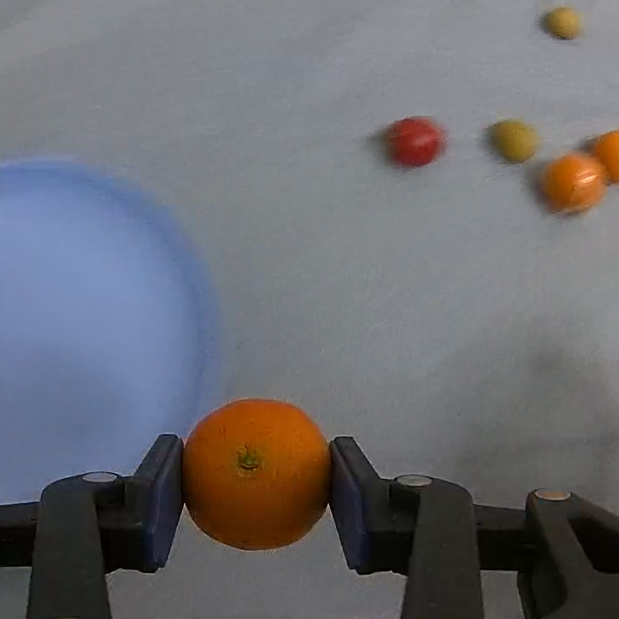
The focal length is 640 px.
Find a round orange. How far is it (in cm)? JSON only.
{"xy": [257, 472], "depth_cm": 12.5}
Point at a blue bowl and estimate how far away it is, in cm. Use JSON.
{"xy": [18, 325], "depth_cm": 29.8}
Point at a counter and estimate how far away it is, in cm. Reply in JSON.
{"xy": [364, 274], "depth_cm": 33.3}
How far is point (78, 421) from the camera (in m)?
0.28
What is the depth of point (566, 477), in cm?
29.2
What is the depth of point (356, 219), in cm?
34.5
